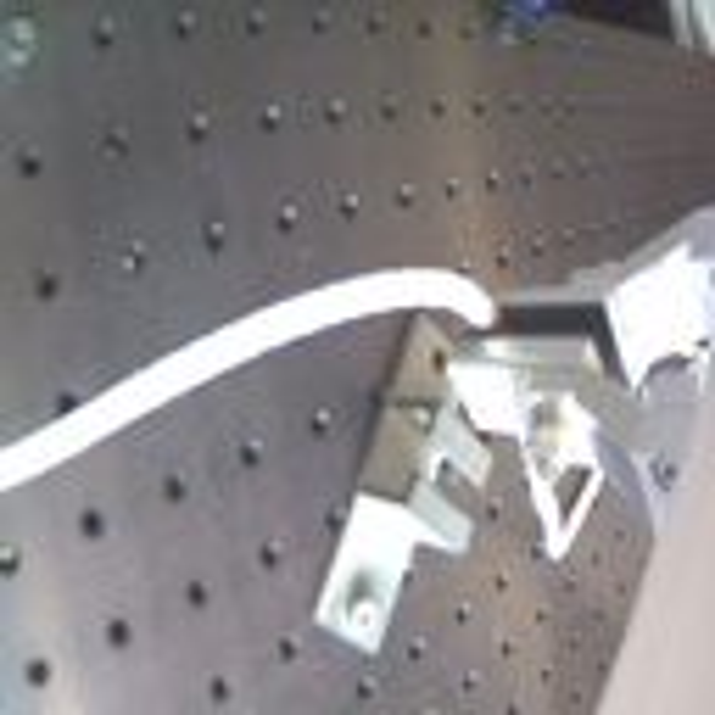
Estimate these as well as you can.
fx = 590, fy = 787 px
The range from the camera to point (656, 103) is 343 mm.
Seen from the camera, the fixture near (416, 499) lies at a depth of 176 mm.
The z-distance from the camera to point (36, 343) is 139 mm.
Point (187, 108) appears at a camera distance of 164 mm.
Point (75, 555) has a depth from the camera of 144 mm.
The z-distance from the camera to point (175, 220) is 162 mm.
The camera is separated from point (36, 310) by 139 mm.
